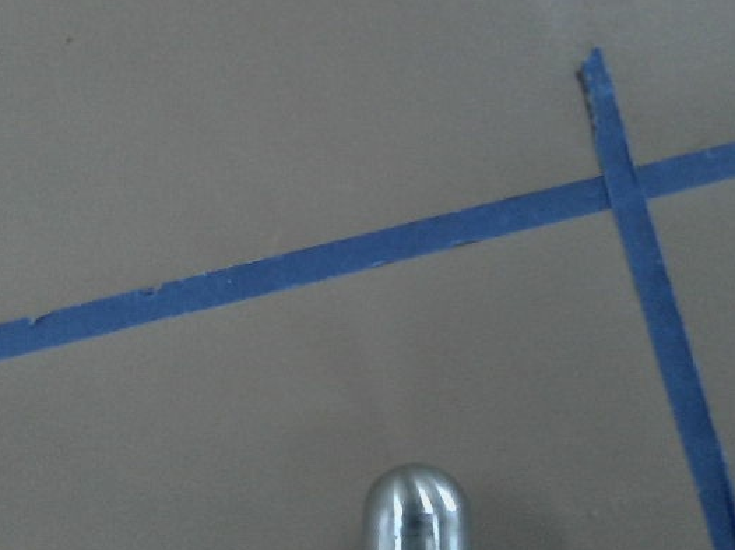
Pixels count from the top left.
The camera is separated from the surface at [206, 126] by 187 millimetres.
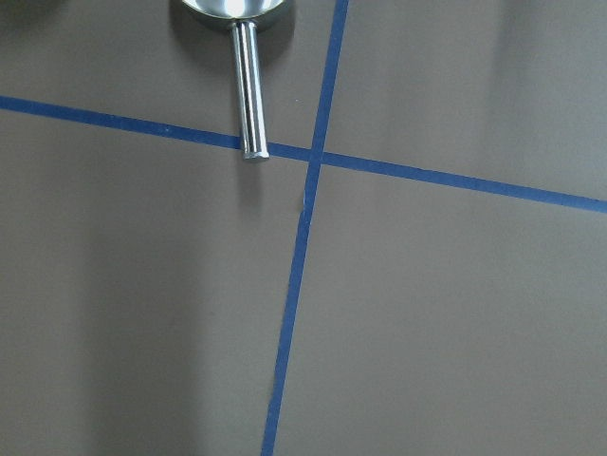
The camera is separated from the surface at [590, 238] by 377 millimetres.
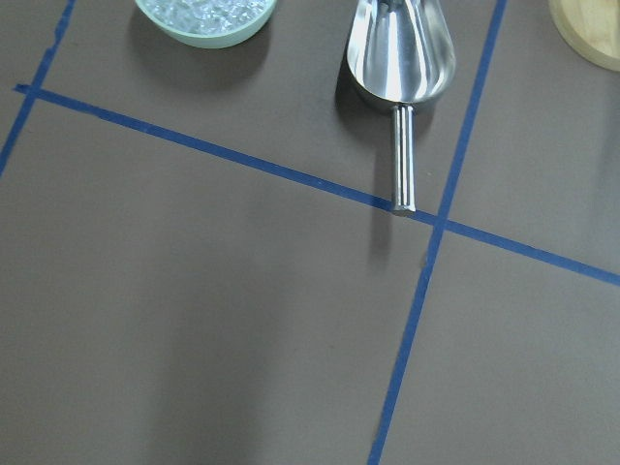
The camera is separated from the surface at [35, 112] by 417 millimetres.
